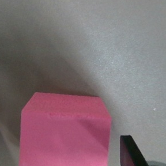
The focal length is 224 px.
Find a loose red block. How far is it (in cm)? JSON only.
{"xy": [63, 149], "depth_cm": 14.7}
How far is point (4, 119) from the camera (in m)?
0.203
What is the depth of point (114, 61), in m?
0.200
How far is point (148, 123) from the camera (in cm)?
20.3
